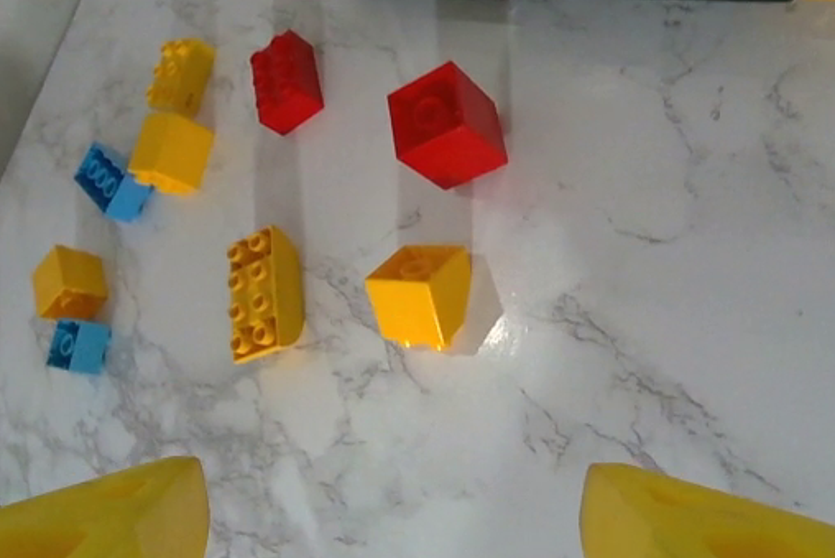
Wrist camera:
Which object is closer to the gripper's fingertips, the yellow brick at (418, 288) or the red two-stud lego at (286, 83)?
yellow brick
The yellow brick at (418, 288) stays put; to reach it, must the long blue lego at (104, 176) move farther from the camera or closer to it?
closer
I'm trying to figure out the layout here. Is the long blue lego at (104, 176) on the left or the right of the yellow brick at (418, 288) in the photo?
left
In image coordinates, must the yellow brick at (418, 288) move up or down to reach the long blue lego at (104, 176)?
up
